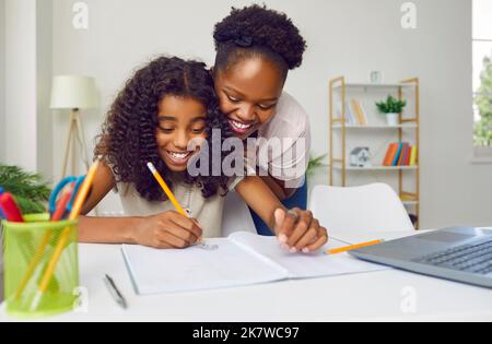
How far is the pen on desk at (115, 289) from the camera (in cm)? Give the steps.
Edges: (104, 274), (126, 308)
Physical size across the view ≈ 5.0 cm
Size in the image = √((126 - 104)² + (308 - 274)²) = 40 px
Focal length ≈ 480 px
Depth = focal length · physical size / size in the image = 480 · 5.0 / 40 = 60.0 cm
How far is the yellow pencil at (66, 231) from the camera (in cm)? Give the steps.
Edges: (98, 156), (32, 310)
Physical size across the view ≈ 18.4 cm
Size in the image = √((98 - 32)² + (310 - 156)²) = 168 px
Depth = focal length · physical size / size in the image = 480 · 18.4 / 168 = 52.6 cm
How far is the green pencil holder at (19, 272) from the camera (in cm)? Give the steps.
Edges: (41, 213), (41, 315)
Physical size across the view ≈ 10.8 cm
Size in the image = 315 - 213 = 102 px
Depth = focal length · physical size / size in the image = 480 · 10.8 / 102 = 50.8 cm
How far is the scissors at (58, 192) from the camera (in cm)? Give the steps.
Edges: (81, 175), (62, 218)
Physical size across the view ≈ 5.4 cm
Size in the image = √((81 - 62)² + (218 - 175)²) = 47 px
Depth = focal length · physical size / size in the image = 480 · 5.4 / 47 = 55.1 cm
